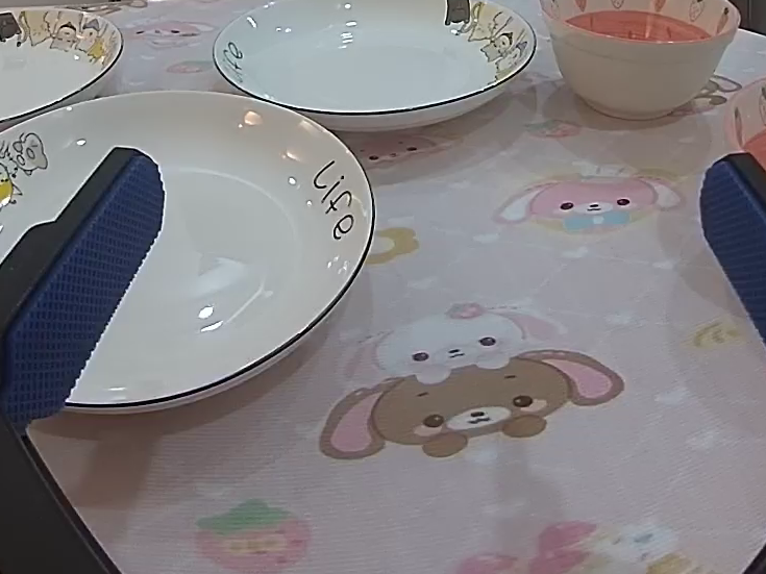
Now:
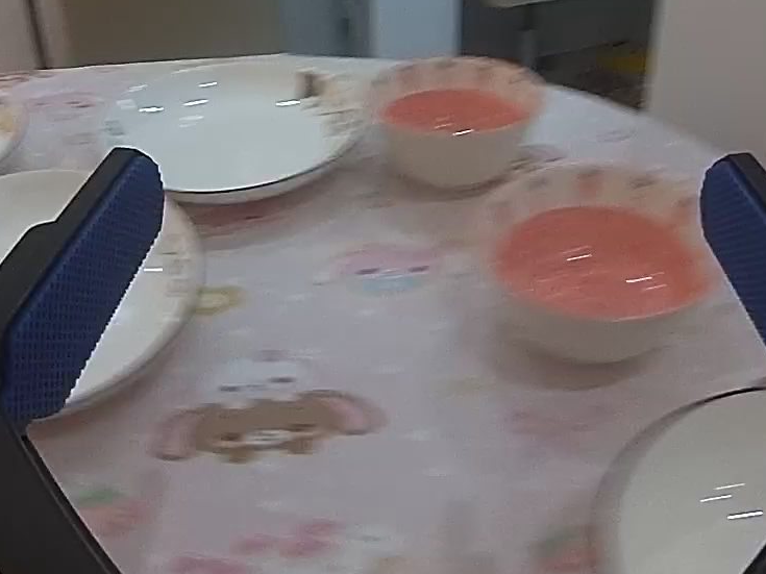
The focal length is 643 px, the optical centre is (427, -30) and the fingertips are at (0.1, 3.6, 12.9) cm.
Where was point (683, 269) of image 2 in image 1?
out of view
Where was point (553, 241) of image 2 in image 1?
out of view
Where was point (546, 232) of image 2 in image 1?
out of view
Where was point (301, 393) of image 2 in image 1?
[512, 356]
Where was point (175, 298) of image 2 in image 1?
[344, 240]
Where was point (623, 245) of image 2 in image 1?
out of view
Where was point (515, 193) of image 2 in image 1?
[743, 105]
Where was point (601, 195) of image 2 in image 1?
out of view
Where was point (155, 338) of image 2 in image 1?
[323, 291]
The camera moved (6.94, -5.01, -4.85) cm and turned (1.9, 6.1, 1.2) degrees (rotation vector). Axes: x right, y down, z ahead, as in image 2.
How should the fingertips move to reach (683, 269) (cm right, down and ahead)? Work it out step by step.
In image 1: out of view, so can't triangulate
Depth by eye ≈ 28.0 cm
Right of the camera ≈ 12.9 cm
Down from the camera ≈ 15.1 cm
Offset = (right, down, depth) − fingertips = (12.9, 15.1, 28.0) − (0.1, 3.6, 12.9) = (12.8, 11.5, 15.1) cm
Is that point where the fingertips would close? no
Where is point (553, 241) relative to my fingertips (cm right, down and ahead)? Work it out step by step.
In image 1: out of view, so can't triangulate
Depth by eye ≈ 31.8 cm
Right of the camera ≈ 6.8 cm
Down from the camera ≈ 14.6 cm
Offset = (right, down, depth) − fingertips = (6.8, 14.6, 31.8) − (0.1, 3.6, 12.9) = (6.7, 11.0, 18.9) cm
Is that point where the fingertips would close? no
